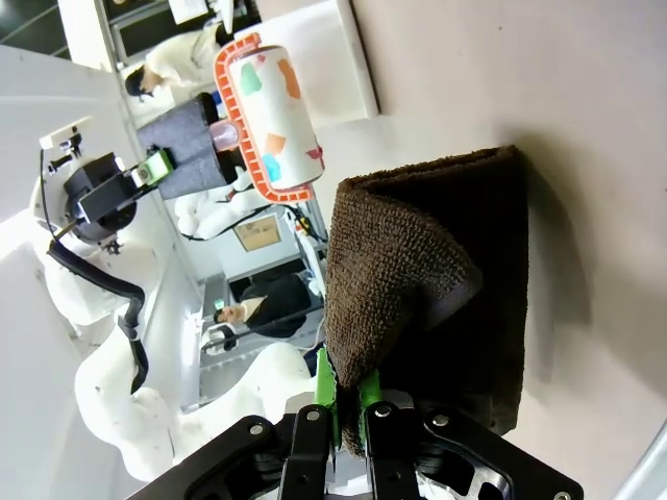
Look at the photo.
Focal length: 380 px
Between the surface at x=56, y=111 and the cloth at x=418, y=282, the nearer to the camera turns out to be the cloth at x=418, y=282.
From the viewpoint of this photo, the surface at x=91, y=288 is 17 inches away.
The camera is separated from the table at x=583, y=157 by 5 inches.
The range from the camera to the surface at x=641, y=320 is 4 inches.
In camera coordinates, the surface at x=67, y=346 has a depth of 84 inches.
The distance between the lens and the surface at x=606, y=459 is 6 inches.
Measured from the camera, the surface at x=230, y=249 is 219 inches away.
